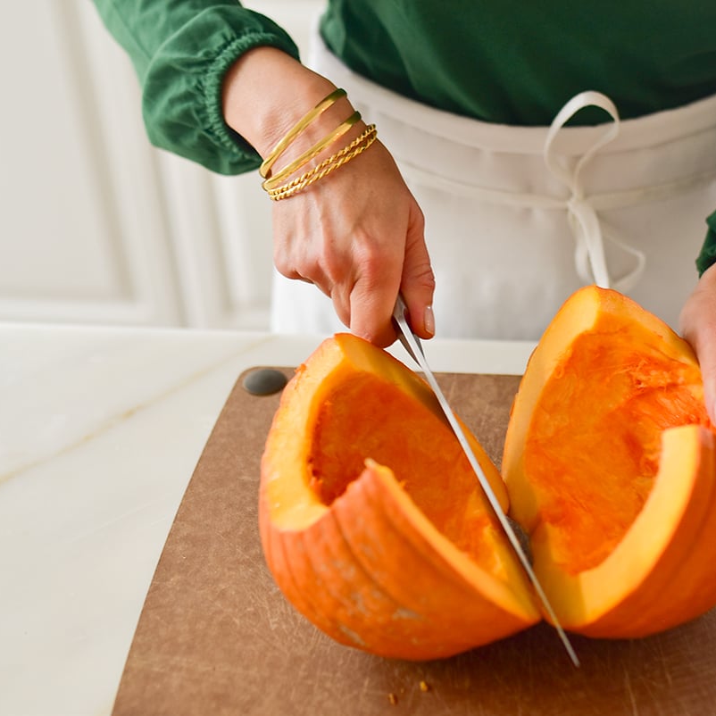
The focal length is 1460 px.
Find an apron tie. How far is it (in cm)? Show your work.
Pixel: (579, 201)
Edges: (572, 97), (604, 287)
Span in the image = √((604 - 572)² + (287 - 97)²) = 193 px
Real span ≈ 12.2 cm
Distance = focal length × real span / span in the image = 1460 × 12.2 / 193 = 92.3 cm
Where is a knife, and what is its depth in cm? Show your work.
Pixel: (479, 474)
Edges: (399, 294), (576, 663)
Span in the image = √((576 - 399)² + (663 - 294)²) = 409 px
Real span ≈ 21.7 cm
Distance = focal length × real span / span in the image = 1460 × 21.7 / 409 = 77.5 cm
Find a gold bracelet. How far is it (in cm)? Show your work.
Pixel: (324, 170)
Edges: (274, 199), (377, 137)
Span in the image = √((377 - 274)² + (199 - 137)²) = 120 px
Real span ≈ 6.3 cm
Distance = focal length × real span / span in the image = 1460 × 6.3 / 120 = 76.7 cm
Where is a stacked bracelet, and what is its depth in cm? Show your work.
Pixel: (324, 166)
Edges: (264, 190), (360, 117)
Span in the image = √((360 - 264)² + (190 - 117)²) = 121 px
Real span ≈ 6.3 cm
Distance = focal length × real span / span in the image = 1460 × 6.3 / 121 = 76.0 cm
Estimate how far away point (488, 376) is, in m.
0.901
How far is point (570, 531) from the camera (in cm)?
72.9
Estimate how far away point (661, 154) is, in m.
0.942
